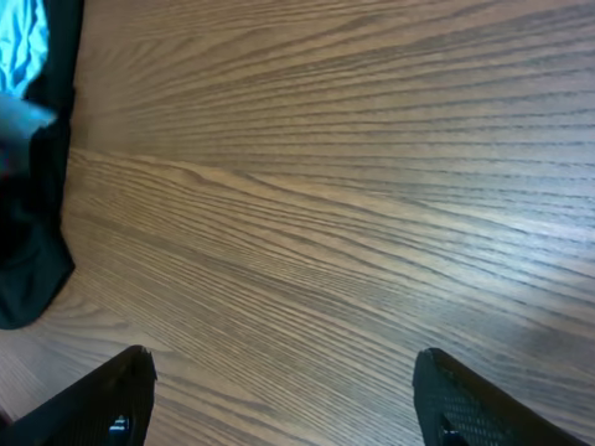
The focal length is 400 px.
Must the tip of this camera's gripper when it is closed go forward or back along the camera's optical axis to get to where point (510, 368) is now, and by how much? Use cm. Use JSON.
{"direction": "forward", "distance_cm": 11.7}

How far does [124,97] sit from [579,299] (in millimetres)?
433

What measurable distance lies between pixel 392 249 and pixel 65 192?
41.5cm

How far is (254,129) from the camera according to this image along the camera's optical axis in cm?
32.1

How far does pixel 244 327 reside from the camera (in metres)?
0.309

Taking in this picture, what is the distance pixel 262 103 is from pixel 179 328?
0.671ft

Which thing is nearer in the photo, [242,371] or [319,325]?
[319,325]

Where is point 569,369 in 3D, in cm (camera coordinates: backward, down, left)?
(-19.8, 7.1, -13.2)

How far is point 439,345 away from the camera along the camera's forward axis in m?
0.231

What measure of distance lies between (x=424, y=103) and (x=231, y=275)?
189 millimetres

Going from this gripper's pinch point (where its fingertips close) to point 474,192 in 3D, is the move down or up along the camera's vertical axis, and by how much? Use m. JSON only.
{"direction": "up", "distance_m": 0.052}

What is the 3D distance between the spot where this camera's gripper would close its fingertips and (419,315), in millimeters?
164

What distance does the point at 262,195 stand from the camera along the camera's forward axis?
0.311m

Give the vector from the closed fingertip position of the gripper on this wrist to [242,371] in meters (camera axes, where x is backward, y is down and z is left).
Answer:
(-0.211, 0.079, 0.039)

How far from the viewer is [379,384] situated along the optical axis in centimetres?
24.8

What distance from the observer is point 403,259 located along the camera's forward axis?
24.7 cm

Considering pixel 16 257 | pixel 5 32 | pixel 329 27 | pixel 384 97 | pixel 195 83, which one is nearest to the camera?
pixel 384 97

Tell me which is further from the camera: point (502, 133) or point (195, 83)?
point (195, 83)

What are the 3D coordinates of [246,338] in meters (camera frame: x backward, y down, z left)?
(-0.307, 0.089, 0.040)

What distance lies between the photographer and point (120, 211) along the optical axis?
41.1cm

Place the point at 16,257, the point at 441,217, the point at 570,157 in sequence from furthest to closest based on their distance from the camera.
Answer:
1. the point at 16,257
2. the point at 441,217
3. the point at 570,157

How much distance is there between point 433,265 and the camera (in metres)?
0.237

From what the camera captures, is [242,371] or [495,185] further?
[242,371]

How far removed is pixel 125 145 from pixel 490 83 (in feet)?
1.134

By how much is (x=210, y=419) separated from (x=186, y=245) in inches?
5.66

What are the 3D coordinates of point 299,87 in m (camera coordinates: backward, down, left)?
(-0.301, -0.102, -0.001)

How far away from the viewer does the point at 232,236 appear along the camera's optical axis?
0.323 m
